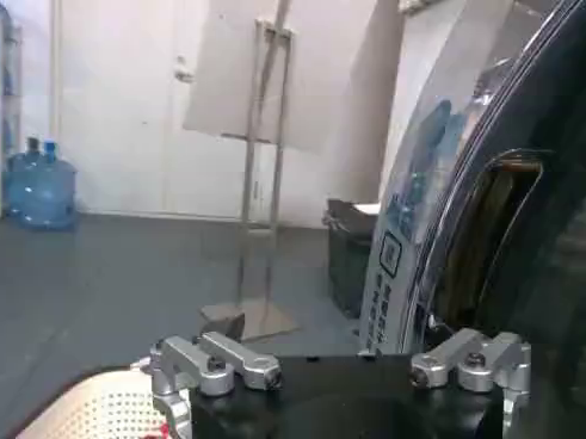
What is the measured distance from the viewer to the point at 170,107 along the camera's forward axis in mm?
2792

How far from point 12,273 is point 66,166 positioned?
0.88 metres

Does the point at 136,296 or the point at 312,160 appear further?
the point at 312,160

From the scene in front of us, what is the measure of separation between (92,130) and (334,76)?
6.487ft

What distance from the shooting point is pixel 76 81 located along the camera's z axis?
2.61 m

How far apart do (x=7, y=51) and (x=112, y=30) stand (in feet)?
1.97

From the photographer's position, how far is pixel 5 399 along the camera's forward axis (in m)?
0.89

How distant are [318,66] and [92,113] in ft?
6.36

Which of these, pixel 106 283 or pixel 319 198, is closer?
pixel 106 283

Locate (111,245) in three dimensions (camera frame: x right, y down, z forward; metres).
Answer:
(-0.971, 0.139, 2.173)

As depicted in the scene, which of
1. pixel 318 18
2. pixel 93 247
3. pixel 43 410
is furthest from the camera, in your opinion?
pixel 93 247

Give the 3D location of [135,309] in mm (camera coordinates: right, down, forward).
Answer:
(-558, 321, 1430)

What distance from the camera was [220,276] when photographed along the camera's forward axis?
6.220 ft

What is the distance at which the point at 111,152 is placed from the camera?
275.2cm

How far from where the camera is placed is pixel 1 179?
2265 millimetres

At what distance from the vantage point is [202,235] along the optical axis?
2.67 m

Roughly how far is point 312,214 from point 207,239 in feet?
2.81

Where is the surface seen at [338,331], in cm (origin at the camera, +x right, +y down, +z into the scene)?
(16.9, 41.1, 144.1)

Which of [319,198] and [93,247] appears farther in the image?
[319,198]

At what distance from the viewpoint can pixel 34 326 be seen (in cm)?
122.5

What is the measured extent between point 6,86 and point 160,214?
1138 mm

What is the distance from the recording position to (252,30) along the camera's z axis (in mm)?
1211

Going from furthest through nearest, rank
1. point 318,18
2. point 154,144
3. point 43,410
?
1. point 154,144
2. point 318,18
3. point 43,410
